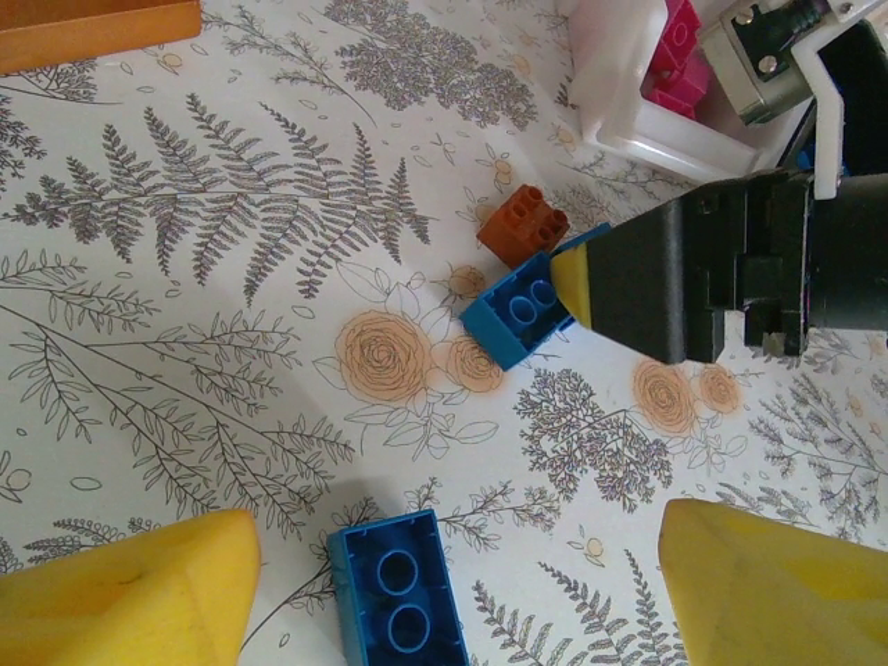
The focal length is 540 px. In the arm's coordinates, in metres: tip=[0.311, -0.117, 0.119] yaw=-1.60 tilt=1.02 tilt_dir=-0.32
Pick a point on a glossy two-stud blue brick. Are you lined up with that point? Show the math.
Glossy two-stud blue brick: pixel (396, 597)
Going straight down, the gripper lands at: (341, 572)
Gap right in the image ≈ 0.018 m
Gap up in the image ≈ -0.005 m
Image right, in the arm's axes = (cos(yaw), sin(yaw)) = (cos(-1.60), sin(-1.60)) = (-0.029, -1.000)
Image up, in the arm's axes = (-sin(yaw), cos(yaw)) = (1.000, -0.029)
Move = gap right × image right + gap up × image up = 0.018 × (-0.029, -1.000) + (-0.005) × (1.000, -0.029) = (-0.006, -0.018) m
Target = tip + move = (0.311, -0.117) + (-0.006, -0.018) = (0.305, -0.135) m
Distance to move = √((-0.006)² + (-0.018)²) = 0.019 m
Lined up (within 0.02 m)? 0.019 < 0.02, so yes
